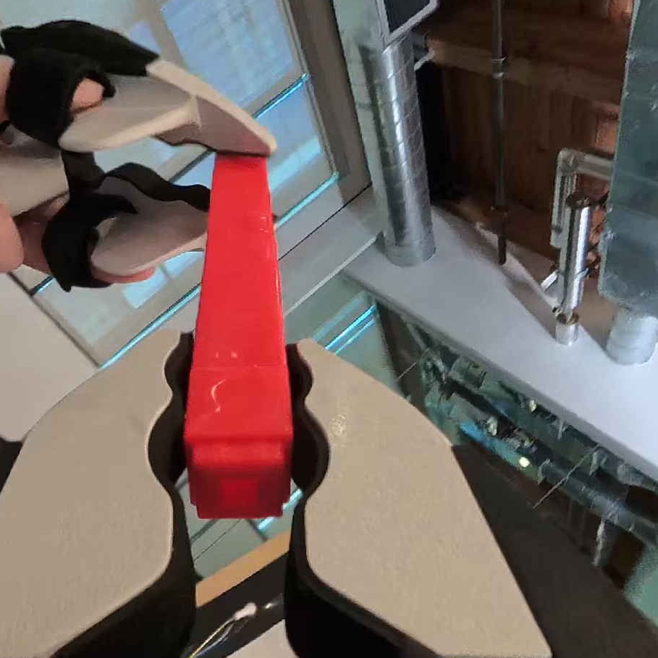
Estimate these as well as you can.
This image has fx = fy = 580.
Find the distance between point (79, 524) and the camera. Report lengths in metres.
0.073 m
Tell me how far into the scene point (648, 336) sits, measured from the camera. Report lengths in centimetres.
292.4 cm
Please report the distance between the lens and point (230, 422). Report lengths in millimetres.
103 mm
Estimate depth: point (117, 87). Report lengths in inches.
8.3 in
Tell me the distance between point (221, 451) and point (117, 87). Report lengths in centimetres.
16.7 cm
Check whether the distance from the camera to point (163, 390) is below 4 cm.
no
